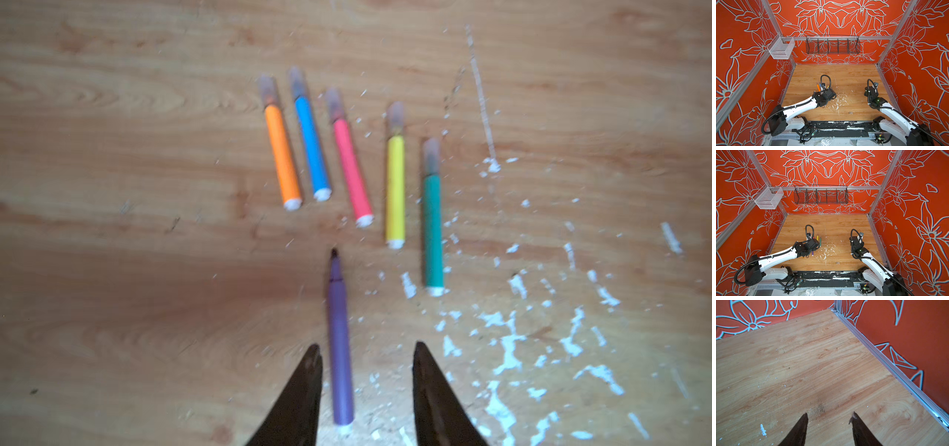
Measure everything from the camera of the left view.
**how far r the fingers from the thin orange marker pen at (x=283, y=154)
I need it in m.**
0.184 metres.

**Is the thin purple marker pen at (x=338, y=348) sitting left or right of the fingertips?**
Left.

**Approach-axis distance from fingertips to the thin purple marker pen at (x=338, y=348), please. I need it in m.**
0.068 metres.

